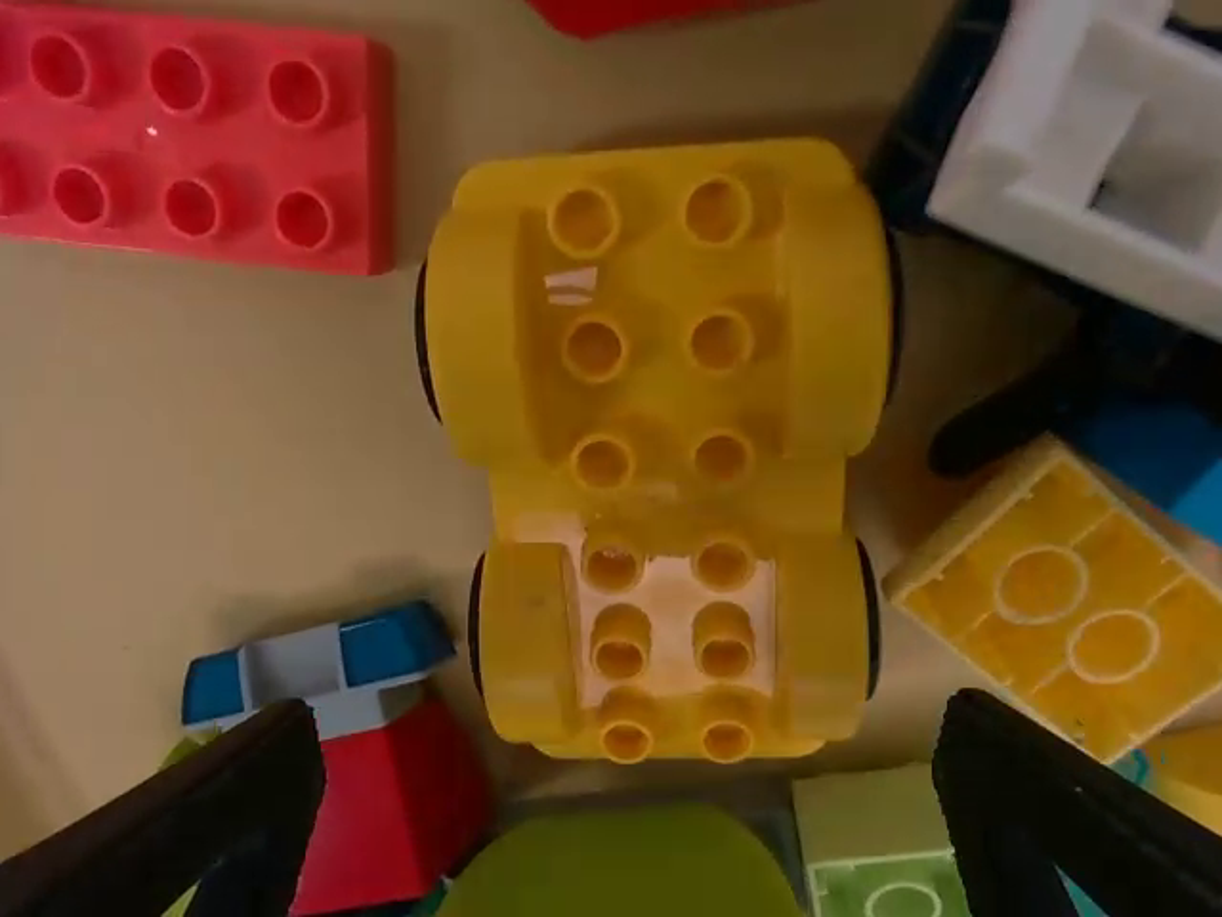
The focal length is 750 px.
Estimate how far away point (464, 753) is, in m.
0.150
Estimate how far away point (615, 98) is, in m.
0.110
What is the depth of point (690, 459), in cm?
10.4
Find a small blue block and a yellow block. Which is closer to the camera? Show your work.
Small blue block: pixel (401, 640), depth: about 13.1 cm
Yellow block: pixel (659, 323), depth: about 9.9 cm
Comparison: 9.9 < 13.1
Closer: yellow block
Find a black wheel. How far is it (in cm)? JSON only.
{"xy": [422, 329], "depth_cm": 9.9}
